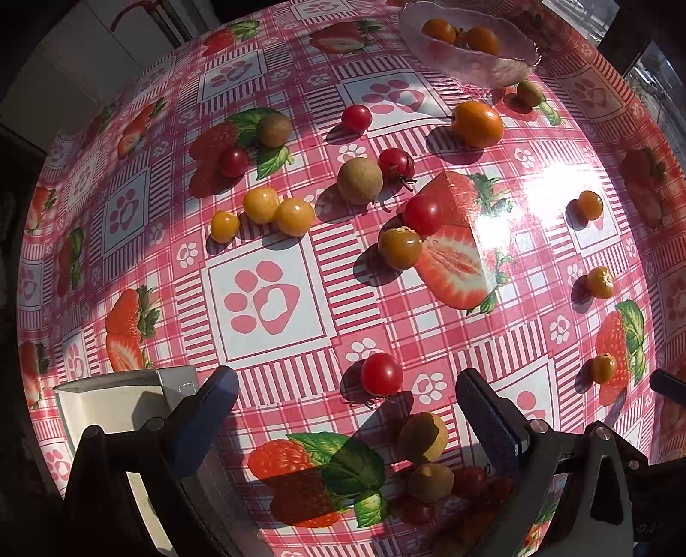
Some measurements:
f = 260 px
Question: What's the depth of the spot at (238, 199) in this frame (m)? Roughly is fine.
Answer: Around 0.16m.

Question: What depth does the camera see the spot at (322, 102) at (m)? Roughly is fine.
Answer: Around 0.17m.

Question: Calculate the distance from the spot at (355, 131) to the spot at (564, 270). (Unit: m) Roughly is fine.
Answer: Around 0.17m.

